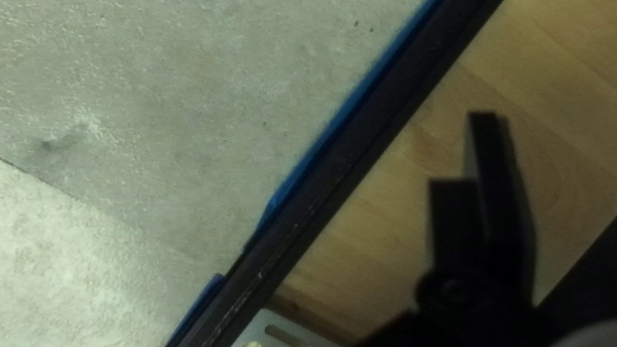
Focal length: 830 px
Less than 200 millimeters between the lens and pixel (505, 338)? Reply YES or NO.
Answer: YES
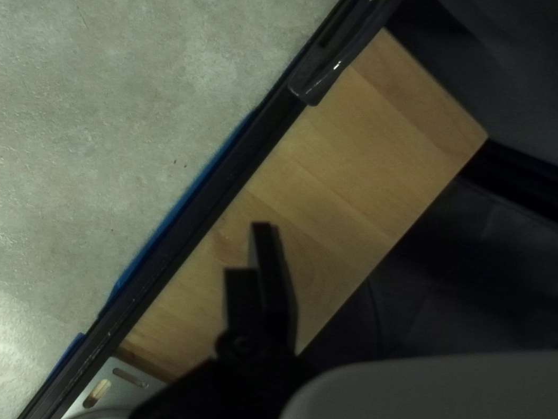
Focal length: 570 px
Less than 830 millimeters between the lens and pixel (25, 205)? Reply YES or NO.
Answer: YES
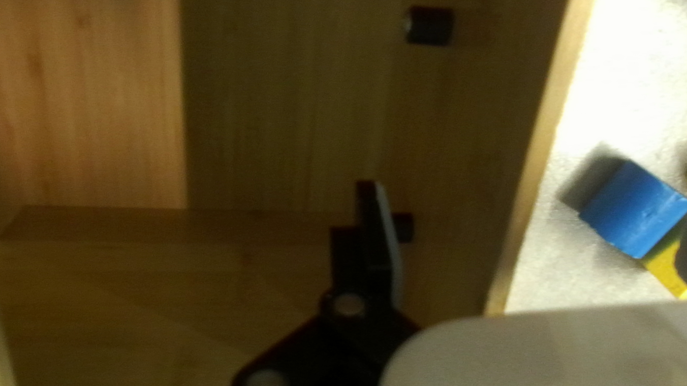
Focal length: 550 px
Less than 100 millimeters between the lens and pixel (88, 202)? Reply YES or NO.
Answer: NO
